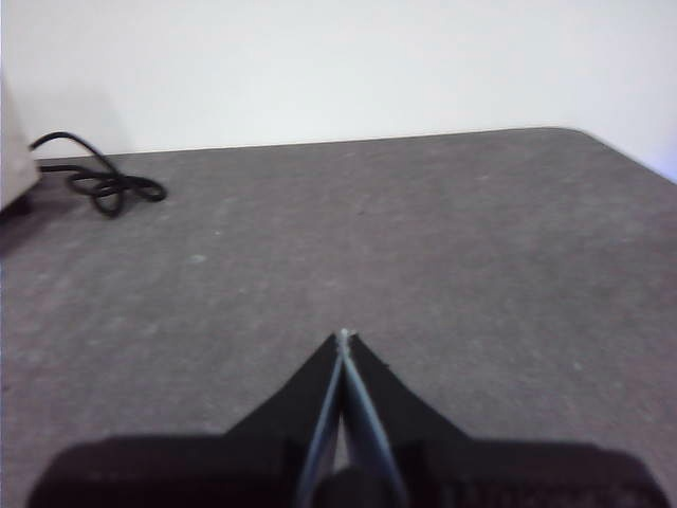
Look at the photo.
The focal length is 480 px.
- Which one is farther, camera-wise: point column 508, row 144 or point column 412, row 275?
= point column 508, row 144
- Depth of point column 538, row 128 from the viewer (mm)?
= 798
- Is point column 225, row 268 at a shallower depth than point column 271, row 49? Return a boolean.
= true
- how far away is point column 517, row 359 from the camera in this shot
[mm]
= 321
